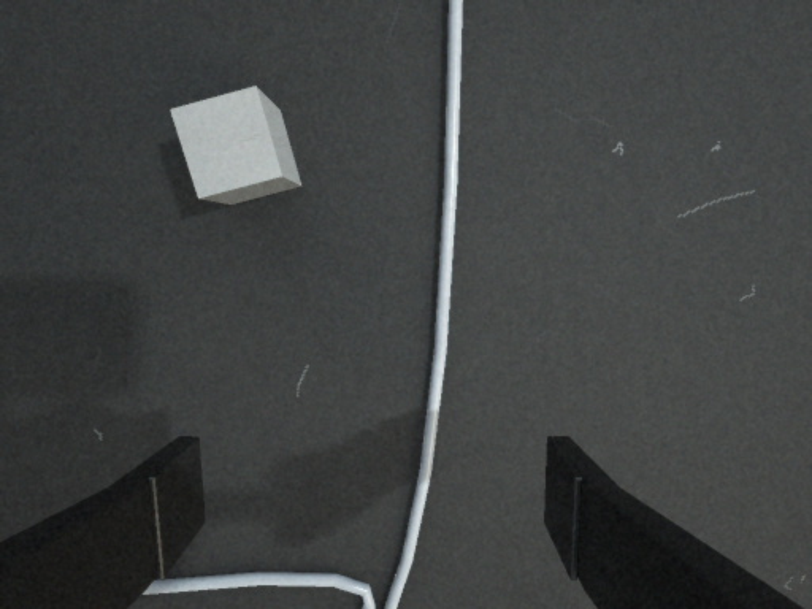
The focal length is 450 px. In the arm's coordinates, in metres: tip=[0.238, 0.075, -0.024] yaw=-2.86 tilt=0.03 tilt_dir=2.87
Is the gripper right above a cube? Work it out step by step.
Cube: pixel (237, 146)
Going straight down, the gripper lands at: (381, 409)
Offset right in the image ~ -0.035 m
Offset up in the image ~ 0.080 m
Image right, in the arm's axes = (cos(yaw), sin(yaw)) = (cos(-2.86), sin(-2.86)) = (-0.961, -0.278)
Image up, in the arm's axes = (-sin(yaw), cos(yaw)) = (0.278, -0.961)
Move = offset right * image right + offset up * image up = -0.035 * (-0.961, -0.278) + 0.080 * (0.278, -0.961) = (0.056, -0.067) m
Goal = tip + move = (0.238, 0.075) + (0.056, -0.067) = (0.294, 0.008) m
Distance to move = sqrt(0.056**2 + (-0.067)**2) = 0.087 m
Lined up (within 0.02 m)? 0.087 >= 0.02, so no
